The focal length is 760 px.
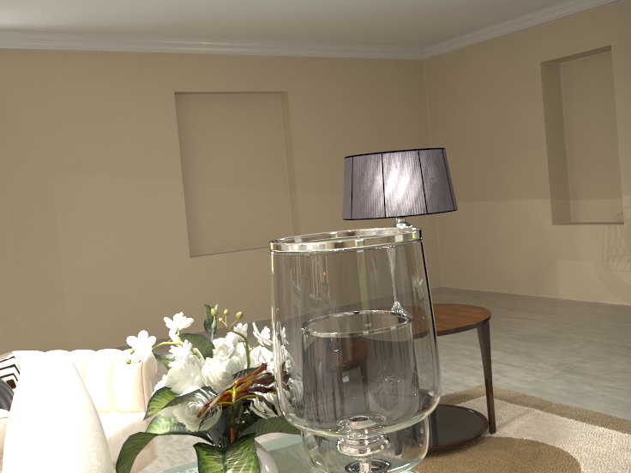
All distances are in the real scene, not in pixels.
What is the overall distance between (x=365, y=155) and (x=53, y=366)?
1.45m

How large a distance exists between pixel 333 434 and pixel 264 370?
0.68 metres

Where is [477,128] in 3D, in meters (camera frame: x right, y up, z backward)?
(1.47, 0.98, -6.81)

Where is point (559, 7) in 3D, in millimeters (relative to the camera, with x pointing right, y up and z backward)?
(1903, 1790, -5806)

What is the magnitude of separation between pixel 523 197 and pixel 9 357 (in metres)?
4.67

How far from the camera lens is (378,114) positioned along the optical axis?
709 cm

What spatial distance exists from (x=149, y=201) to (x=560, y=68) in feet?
11.6

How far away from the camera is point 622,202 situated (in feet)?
18.2

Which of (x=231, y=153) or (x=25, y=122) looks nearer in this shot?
(x=25, y=122)

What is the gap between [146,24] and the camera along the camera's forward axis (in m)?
5.54

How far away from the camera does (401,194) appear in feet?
9.43

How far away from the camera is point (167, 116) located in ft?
19.9

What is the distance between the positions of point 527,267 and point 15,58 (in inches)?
172

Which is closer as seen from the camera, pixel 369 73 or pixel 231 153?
pixel 231 153

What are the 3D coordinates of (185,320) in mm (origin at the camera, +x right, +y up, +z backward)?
(-318, -207, -1888)

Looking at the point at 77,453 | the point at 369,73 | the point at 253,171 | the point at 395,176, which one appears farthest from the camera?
the point at 369,73

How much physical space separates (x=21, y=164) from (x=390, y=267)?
5.02 metres

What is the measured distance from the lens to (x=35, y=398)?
1.81m

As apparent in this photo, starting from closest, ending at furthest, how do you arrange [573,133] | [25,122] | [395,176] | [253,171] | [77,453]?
[77,453]
[395,176]
[25,122]
[573,133]
[253,171]

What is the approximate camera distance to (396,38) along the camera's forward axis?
6.81m

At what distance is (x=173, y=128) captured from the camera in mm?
6102

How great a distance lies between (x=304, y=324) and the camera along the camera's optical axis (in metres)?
1.07

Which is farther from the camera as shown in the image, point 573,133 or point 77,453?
point 573,133
